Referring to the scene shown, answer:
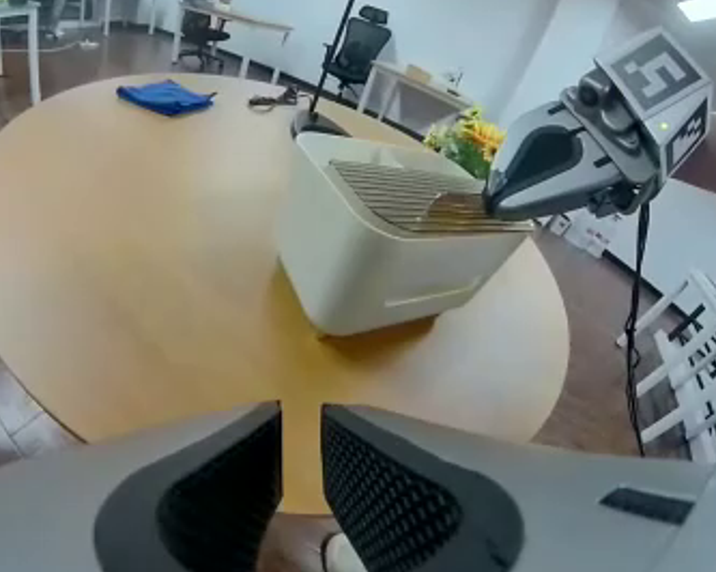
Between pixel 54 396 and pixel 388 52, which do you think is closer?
pixel 54 396

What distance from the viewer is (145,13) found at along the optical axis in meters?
3.276

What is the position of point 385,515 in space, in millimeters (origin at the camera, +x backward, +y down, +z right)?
(-80, 61, 9)

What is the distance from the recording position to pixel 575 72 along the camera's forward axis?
278.0 centimetres

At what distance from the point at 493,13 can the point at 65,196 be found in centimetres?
429.2

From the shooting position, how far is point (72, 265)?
22.5 centimetres

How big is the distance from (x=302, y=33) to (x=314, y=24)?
0.210 meters

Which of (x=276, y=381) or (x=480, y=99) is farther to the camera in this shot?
(x=480, y=99)

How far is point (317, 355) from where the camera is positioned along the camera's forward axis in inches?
11.09

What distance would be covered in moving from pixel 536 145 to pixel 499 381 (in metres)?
0.244

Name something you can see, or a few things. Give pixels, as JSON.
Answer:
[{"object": "box", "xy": [377, 267]}]

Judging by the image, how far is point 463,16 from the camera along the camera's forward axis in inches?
113.62

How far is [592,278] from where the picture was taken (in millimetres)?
2980

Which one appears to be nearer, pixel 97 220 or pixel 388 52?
pixel 97 220

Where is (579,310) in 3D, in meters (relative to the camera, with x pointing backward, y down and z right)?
(-2.368, 0.235, 1.715)

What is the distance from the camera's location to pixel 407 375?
0.309 metres

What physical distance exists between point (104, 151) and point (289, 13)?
4455mm

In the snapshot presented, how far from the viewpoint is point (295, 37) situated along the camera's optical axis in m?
3.397
